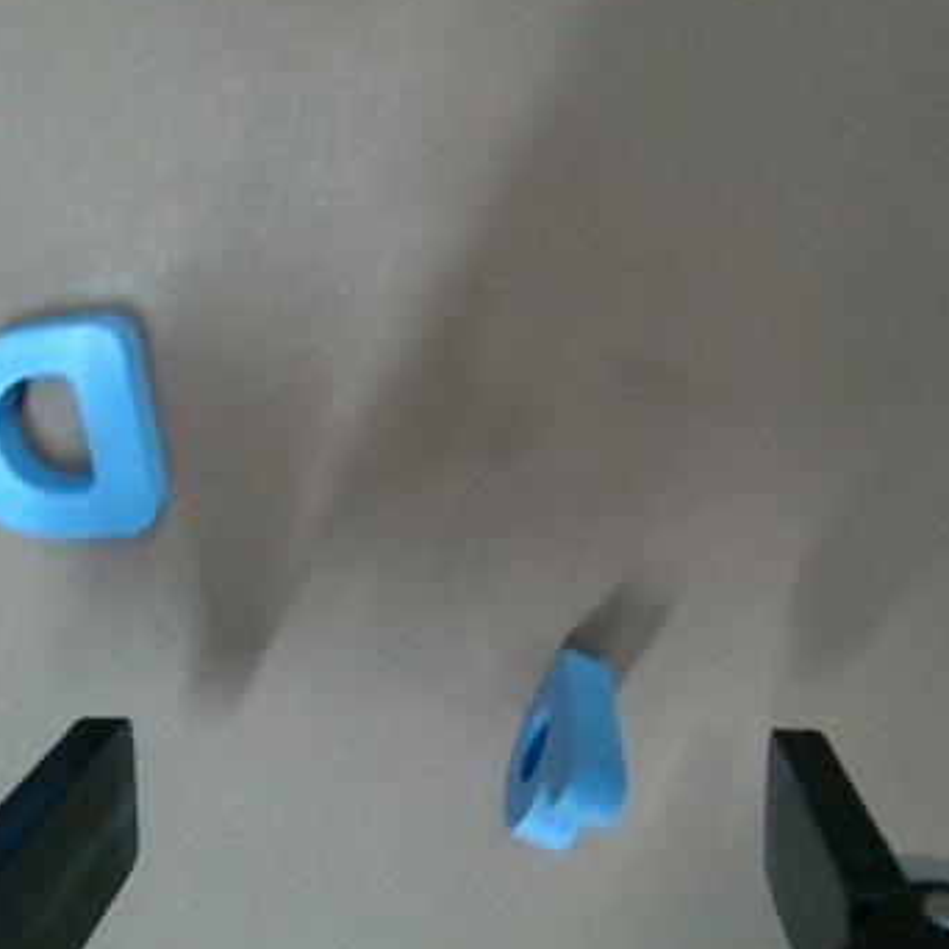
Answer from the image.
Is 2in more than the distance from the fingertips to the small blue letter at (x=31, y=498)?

No

